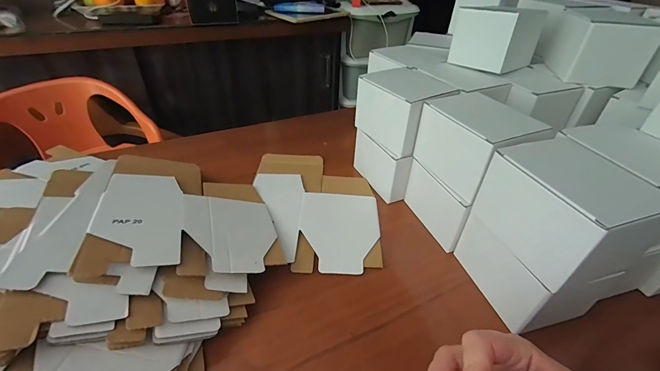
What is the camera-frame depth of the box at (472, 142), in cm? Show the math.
Opposite edges: (459, 201), (550, 126)
True size parallel to the image plane ≈ 14.7 cm
Size in the image = √((550 - 459)² + (201 - 126)²) = 118 px
Focal length ≈ 310 px
Depth = focal length · true size / size in the image = 310 · 14.7 / 118 = 38.6 cm
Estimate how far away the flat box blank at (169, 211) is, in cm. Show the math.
Opposite edges: (89, 222), (277, 235)
True size parallel to the image plane ≈ 24.4 cm
Size in the image = √((277 - 89)² + (235 - 222)²) = 188 px
Depth = focal length · true size / size in the image = 310 · 24.4 / 188 = 40.2 cm
